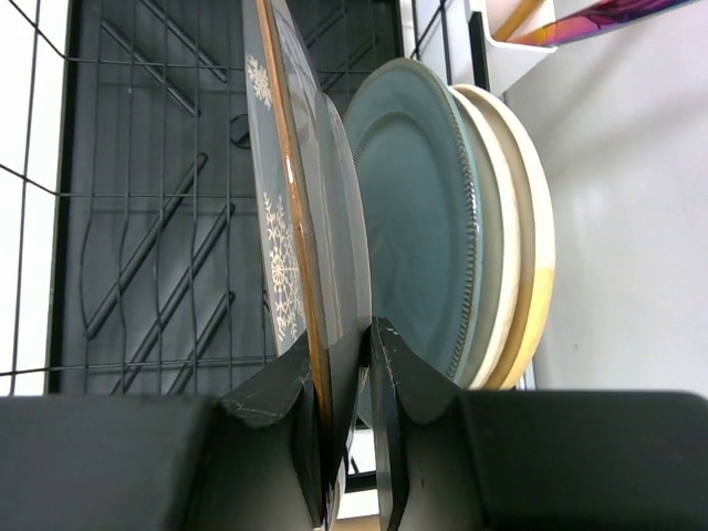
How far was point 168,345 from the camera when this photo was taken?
14.03 inches

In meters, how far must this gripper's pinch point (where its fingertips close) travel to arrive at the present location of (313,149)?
0.061

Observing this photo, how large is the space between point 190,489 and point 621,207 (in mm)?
422

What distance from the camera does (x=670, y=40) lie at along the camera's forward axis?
0.320 meters

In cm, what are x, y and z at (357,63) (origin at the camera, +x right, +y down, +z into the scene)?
(0.7, -19.3, 41.9)

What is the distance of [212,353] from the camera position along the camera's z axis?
36.1 cm

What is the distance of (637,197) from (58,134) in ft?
1.578

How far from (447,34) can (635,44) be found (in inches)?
6.50

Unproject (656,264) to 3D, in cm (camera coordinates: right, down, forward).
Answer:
(24.1, 0.1, 33.9)

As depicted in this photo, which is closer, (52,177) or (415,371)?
(415,371)

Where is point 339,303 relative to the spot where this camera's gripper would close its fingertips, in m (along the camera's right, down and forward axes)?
(-0.003, -0.010, -0.028)

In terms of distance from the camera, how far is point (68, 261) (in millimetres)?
349

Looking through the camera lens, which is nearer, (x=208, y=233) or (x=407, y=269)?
(x=407, y=269)

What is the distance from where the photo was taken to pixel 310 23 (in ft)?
1.371

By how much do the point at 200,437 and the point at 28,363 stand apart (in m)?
0.374

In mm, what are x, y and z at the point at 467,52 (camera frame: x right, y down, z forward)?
(77, -138, 283)

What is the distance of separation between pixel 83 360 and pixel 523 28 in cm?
40.5

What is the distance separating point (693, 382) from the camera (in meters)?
0.314

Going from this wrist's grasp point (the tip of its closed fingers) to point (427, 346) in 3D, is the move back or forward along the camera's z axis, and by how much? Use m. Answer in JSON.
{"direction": "forward", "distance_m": 0.070}

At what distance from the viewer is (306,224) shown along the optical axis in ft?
0.344

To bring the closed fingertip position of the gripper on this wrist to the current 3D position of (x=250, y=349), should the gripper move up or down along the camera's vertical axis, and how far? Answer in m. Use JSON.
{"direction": "down", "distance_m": 0.051}

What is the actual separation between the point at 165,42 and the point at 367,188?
0.822ft

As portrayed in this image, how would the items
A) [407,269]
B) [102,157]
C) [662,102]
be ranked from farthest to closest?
[102,157], [662,102], [407,269]

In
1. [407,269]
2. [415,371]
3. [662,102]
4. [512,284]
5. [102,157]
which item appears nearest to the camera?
[415,371]

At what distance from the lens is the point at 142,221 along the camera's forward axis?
1.212ft

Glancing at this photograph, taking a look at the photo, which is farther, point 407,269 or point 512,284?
point 407,269

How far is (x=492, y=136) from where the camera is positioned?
20.1 cm
